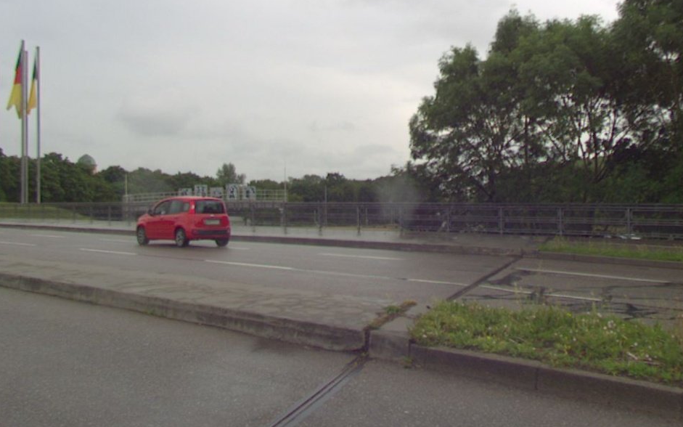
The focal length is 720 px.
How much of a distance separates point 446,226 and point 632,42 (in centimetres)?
1008

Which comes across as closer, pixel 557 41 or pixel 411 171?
pixel 557 41

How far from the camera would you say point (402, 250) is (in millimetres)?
21647

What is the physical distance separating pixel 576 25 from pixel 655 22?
3.57 meters

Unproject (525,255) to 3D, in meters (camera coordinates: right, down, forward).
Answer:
(4.83, 1.07, 18.75)

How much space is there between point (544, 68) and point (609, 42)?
222cm

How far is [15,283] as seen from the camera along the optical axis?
11392 mm

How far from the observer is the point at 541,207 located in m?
23.8

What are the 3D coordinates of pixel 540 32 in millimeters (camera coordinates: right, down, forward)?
(7267, -6414, 25712)

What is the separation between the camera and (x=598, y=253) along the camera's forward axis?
58.1 feet

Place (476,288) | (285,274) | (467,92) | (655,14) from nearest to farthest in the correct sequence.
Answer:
(476,288), (285,274), (655,14), (467,92)

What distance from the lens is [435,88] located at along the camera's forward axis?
2948 cm

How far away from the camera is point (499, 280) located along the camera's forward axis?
12.9m

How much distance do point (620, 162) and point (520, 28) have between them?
5.72 meters

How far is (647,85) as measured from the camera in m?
23.0

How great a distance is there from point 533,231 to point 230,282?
16.8 meters

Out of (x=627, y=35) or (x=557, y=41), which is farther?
(x=557, y=41)

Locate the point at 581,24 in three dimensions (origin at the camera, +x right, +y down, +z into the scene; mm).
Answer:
(7263, -5552, 21233)

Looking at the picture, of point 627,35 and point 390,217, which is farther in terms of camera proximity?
point 390,217

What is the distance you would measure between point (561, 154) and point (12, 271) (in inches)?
771

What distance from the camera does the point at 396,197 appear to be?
29.6 metres

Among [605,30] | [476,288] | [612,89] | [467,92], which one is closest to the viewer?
[476,288]

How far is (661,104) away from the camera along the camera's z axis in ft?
80.3
